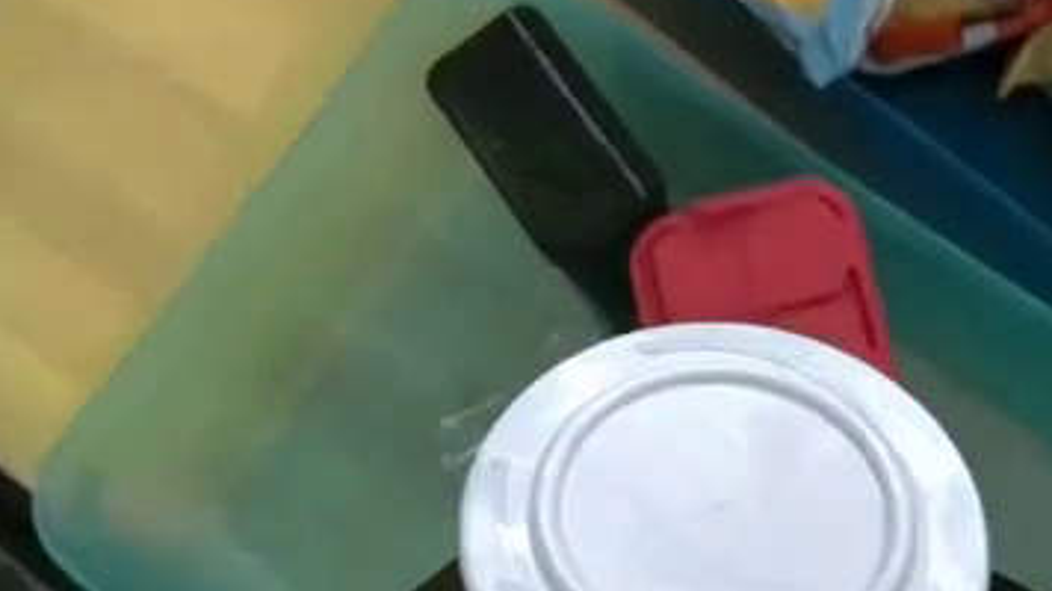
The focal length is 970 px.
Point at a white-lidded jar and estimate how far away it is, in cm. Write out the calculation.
Position in the image: (725, 548)
Opposite edges: (462, 574), (988, 574)
Size in pixels = 988 - 462 = 526 px
Real size ~ 4.2 cm
Distance = focal length * real size / size in pixels = 970 * 4.2 / 526 = 7.7 cm
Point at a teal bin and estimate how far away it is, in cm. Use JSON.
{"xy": [264, 450], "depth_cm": 29.9}
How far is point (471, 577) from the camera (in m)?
0.078
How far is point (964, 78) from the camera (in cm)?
26.3
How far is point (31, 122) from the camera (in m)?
0.324
